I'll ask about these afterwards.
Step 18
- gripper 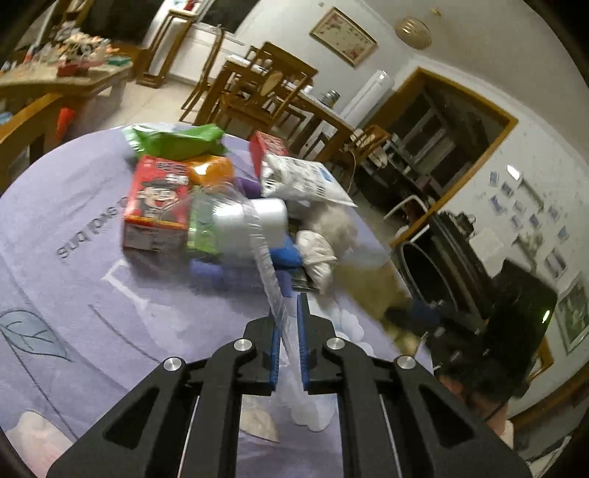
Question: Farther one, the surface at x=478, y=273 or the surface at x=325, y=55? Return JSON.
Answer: {"estimate": "surface at x=325, y=55"}

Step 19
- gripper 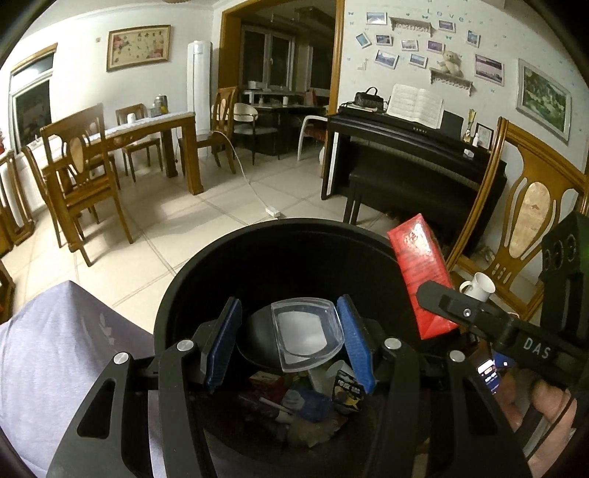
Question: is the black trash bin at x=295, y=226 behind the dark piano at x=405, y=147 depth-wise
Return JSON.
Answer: {"estimate": false}

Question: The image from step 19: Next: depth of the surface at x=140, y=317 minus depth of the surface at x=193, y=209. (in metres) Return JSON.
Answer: {"estimate_m": -0.82}

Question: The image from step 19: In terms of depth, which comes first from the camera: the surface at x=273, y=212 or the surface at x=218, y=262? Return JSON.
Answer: {"estimate": "surface at x=218, y=262"}

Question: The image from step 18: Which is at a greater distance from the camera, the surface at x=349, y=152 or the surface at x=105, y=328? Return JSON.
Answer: {"estimate": "surface at x=349, y=152"}

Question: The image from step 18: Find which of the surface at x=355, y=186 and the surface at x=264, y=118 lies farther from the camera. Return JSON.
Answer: {"estimate": "surface at x=355, y=186"}

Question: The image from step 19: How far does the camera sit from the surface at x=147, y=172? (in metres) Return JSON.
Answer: {"estimate_m": 2.46}

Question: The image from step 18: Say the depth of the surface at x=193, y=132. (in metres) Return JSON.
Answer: {"estimate_m": 0.23}

